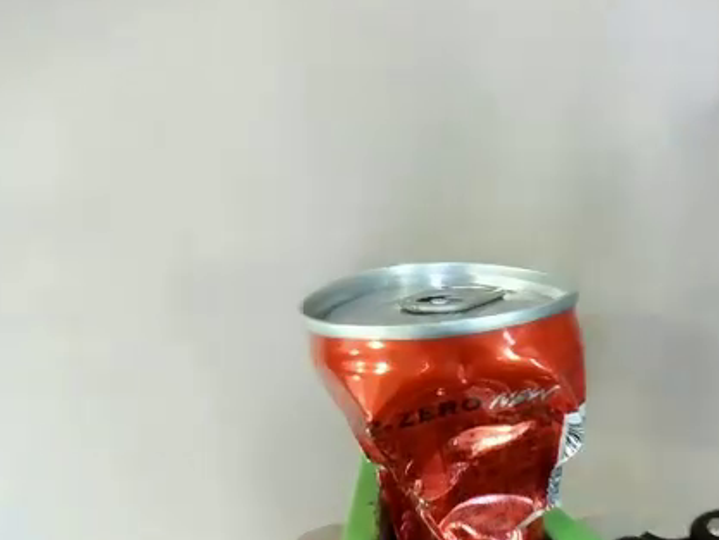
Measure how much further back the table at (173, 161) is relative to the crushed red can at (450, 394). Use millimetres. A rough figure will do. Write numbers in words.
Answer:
Ninety millimetres
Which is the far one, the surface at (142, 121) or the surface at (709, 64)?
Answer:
The surface at (142, 121)
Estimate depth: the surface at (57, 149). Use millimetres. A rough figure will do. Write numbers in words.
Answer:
Two hundred eight millimetres
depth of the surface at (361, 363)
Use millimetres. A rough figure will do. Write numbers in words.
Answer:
One hundred twelve millimetres
